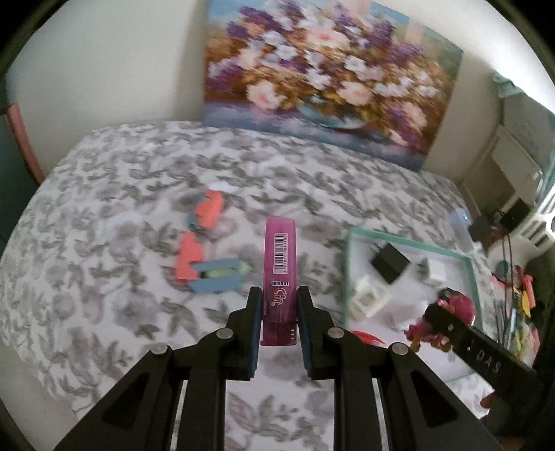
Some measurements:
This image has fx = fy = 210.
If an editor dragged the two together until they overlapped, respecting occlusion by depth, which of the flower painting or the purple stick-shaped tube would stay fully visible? the purple stick-shaped tube
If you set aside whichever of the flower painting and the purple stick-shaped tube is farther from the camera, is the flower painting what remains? no
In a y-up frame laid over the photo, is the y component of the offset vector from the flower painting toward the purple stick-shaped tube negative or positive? negative
